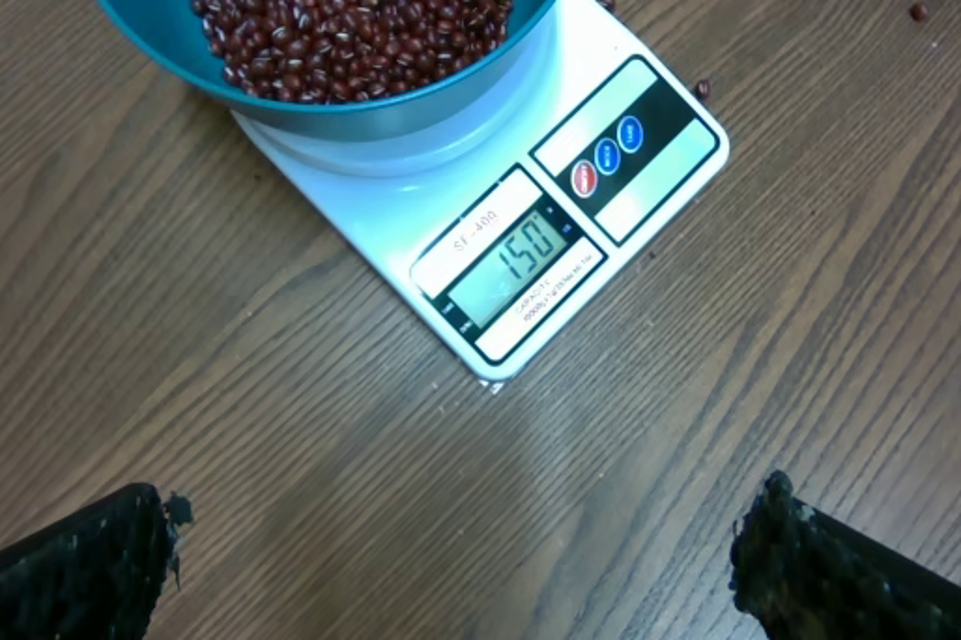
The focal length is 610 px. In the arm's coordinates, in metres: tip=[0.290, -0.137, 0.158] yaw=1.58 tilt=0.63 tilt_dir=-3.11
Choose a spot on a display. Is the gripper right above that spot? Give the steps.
Display: pixel (507, 268)
Spot straight below the gripper: (468, 452)
Gap right in the image ≈ 0.016 m
Gap up in the image ≈ 0.077 m
Image right, in the arm's axes = (cos(yaw), sin(yaw)) = (cos(1.58), sin(1.58)) = (-0.009, 1.000)
Image up, in the arm's axes = (-sin(yaw), cos(yaw)) = (-1.000, -0.009)
Move = gap right * image right + gap up * image up = 0.016 * (-0.009, 1.000) + 0.077 * (-1.000, -0.009) = (-0.077, 0.015) m
New position = tip + move = (0.290, -0.137) + (-0.077, 0.015) = (0.213, -0.122) m
Distance to move = sqrt((-0.077)^2 + 0.015^2) = 0.078 m
Lined up (within 0.02 m)? 0.078 >= 0.02, so no
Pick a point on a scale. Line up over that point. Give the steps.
Scale: pixel (498, 208)
Spot straight below the gripper: (468, 452)
Gap right in the image ≈ 0.011 m
Gap up in the image ≈ 0.102 m
Image right, in the arm's axes = (cos(yaw), sin(yaw)) = (cos(1.58), sin(1.58)) = (-0.009, 1.000)
Image up, in the arm's axes = (-sin(yaw), cos(yaw)) = (-1.000, -0.009)
Move = gap right * image right + gap up * image up = 0.011 * (-0.009, 1.000) + 0.102 * (-1.000, -0.009) = (-0.102, 0.010) m
New position = tip + move = (0.290, -0.137) + (-0.102, 0.010) = (0.188, -0.127) m
Distance to move = sqrt((-0.102)^2 + 0.010^2) = 0.102 m
Lined up already (within 0.02 m)? 0.102 >= 0.02, so no
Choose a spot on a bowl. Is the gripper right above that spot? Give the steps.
Bowl: pixel (150, 12)
Spot straight below the gripper: (468, 452)
Gap right in the image ≈ -0.109 m
Gap up in the image ≈ 0.148 m
Image right, in the arm's axes = (cos(yaw), sin(yaw)) = (cos(1.58), sin(1.58)) = (-0.009, 1.000)
Image up, in the arm's axes = (-sin(yaw), cos(yaw)) = (-1.000, -0.009)
Move = gap right * image right + gap up * image up = -0.109 * (-0.009, 1.000) + 0.148 * (-1.000, -0.009) = (-0.147, -0.110) m
New position = tip + move = (0.290, -0.137) + (-0.147, -0.110) = (0.143, -0.247) m
Distance to move = sqrt((-0.147)^2 + (-0.110)^2) = 0.184 m
Lined up (within 0.02 m)? 0.184 >= 0.02, so no
